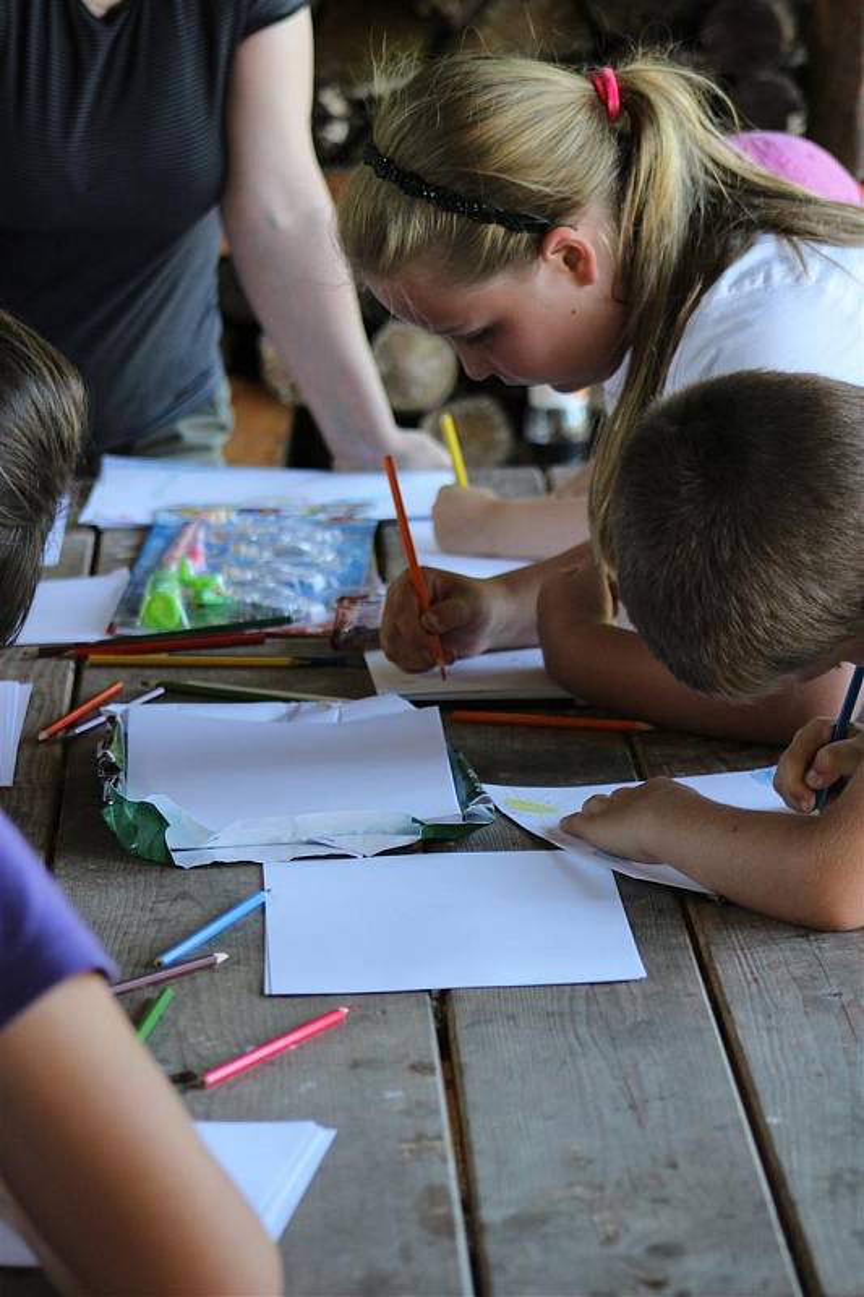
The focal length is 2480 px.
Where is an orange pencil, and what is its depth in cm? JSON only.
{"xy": [410, 552], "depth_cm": 201.9}
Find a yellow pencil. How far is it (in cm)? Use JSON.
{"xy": [190, 660], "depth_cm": 200.4}
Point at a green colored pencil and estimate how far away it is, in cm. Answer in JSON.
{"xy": [240, 693], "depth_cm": 194.6}
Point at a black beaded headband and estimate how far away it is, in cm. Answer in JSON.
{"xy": [451, 196], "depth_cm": 187.6}
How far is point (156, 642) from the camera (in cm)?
203.9
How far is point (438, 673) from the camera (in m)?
1.994
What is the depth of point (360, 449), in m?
2.476
